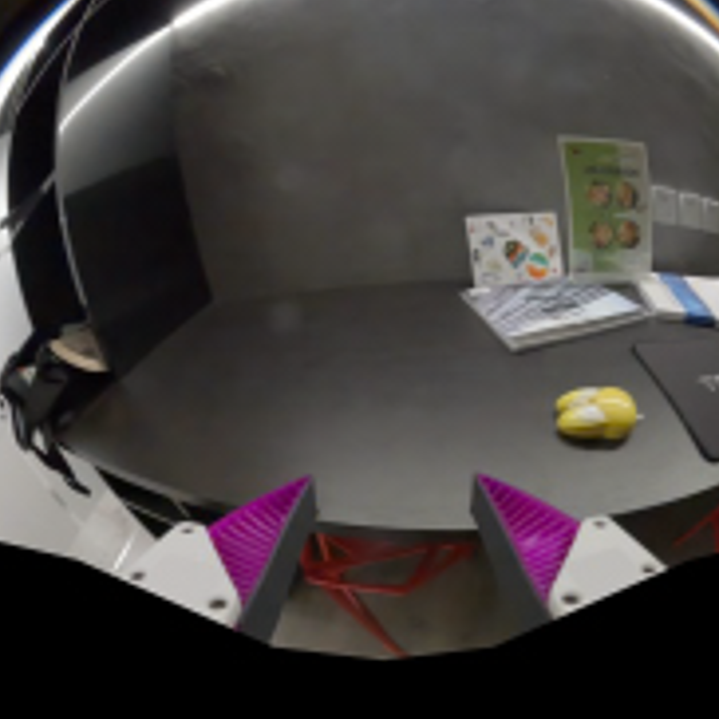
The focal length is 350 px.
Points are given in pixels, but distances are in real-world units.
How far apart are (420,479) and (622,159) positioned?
0.71 m

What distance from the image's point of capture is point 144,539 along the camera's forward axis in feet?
4.75

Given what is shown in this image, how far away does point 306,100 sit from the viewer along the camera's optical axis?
0.61 m

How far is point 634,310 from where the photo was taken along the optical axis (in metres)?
0.45

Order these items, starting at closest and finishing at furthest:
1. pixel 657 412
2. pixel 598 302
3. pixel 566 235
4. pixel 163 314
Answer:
pixel 657 412
pixel 598 302
pixel 566 235
pixel 163 314

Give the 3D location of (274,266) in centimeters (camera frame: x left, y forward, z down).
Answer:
(21.8, 83.9, -23.3)

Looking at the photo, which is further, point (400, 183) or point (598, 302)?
point (400, 183)

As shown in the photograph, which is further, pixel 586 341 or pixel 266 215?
pixel 266 215

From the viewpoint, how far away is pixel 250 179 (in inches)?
28.86

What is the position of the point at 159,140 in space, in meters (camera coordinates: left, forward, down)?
(0.538, 0.645, -0.560)

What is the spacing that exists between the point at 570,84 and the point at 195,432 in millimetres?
964

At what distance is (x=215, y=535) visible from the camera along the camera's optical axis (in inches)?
3.98

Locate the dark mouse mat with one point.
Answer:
[717, 393]

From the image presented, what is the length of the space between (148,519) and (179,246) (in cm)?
94.4

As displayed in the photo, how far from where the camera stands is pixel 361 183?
69.2 centimetres

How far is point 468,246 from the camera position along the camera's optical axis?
27.98 inches

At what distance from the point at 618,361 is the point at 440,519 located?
34.4 cm

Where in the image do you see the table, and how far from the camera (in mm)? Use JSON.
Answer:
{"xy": [337, 400], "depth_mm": 436}

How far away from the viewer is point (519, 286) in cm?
63.4

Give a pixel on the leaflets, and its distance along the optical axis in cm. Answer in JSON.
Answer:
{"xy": [555, 282], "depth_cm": 62.8}

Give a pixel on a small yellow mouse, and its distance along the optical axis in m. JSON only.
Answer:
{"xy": [594, 412], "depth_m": 0.288}
